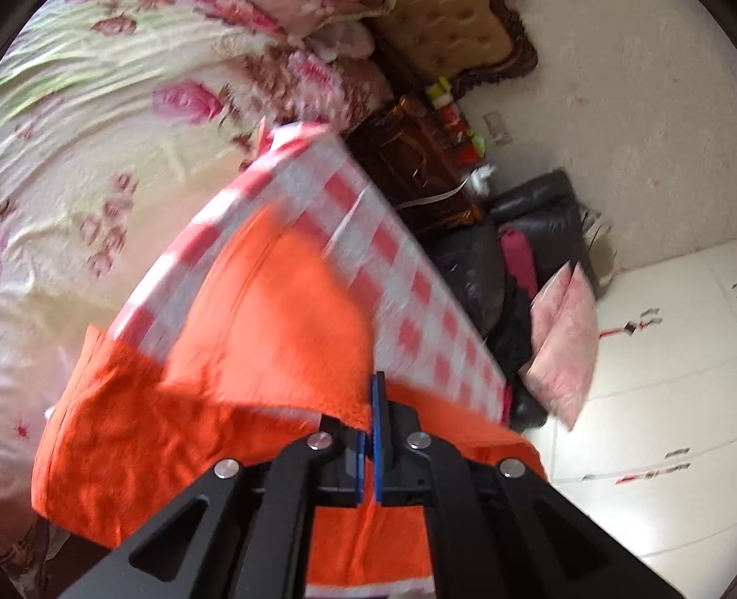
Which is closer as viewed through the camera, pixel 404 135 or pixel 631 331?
pixel 404 135

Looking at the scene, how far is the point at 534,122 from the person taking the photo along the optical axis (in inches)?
41.31

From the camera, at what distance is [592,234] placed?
109.9 centimetres

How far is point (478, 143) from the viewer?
1.075 meters

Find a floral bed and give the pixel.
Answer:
[82,135]

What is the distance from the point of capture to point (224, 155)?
41.7 cm

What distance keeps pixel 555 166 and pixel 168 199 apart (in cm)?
151.5

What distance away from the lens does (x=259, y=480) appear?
0.209 ft

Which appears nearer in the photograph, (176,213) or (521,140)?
(176,213)

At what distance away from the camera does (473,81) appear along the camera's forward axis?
973 mm

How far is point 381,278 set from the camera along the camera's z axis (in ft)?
1.482

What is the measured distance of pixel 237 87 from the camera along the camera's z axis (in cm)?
45.3

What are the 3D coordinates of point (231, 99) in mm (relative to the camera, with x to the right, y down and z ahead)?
(-263, -386, 439)

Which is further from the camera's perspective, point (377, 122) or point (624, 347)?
point (624, 347)

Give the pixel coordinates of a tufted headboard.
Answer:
(450, 33)

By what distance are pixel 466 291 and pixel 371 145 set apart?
60.6cm

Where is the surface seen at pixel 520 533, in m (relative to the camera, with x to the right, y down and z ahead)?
(0.031, 0.047, 0.041)

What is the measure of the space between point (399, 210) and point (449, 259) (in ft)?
0.924

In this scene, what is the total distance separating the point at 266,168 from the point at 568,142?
55.01 inches
